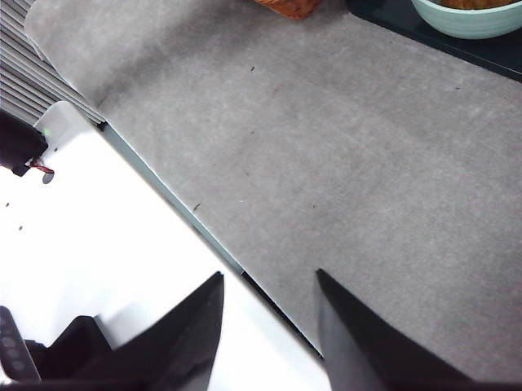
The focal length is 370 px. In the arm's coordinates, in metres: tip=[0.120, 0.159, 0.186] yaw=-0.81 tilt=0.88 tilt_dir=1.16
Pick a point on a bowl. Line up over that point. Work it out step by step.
Bowl: at (499, 20)
Where the gripper would land: (367, 325)
Offset right in the picture: about 0.117 m
Offset up in the picture: about 0.187 m
Picture right, in the arm's axes = (cos(yaw), sin(yaw)) = (cos(-0.81), sin(-0.81)) = (0.689, -0.724)
Picture up, in the arm's axes = (-sin(yaw), cos(yaw)) = (0.724, 0.689)
Move = offset right * picture right + offset up * picture up = 0.117 * (0.689, -0.724) + 0.187 * (0.724, 0.689) = (0.216, 0.044) m
Target = tip + move = (0.120, 0.159) + (0.216, 0.044) = (0.336, 0.203) m
Distance to move = sqrt(0.216^2 + 0.044^2) = 0.220 m
Lined up before the move (within 0.02 m)? 0.220 >= 0.02, so no
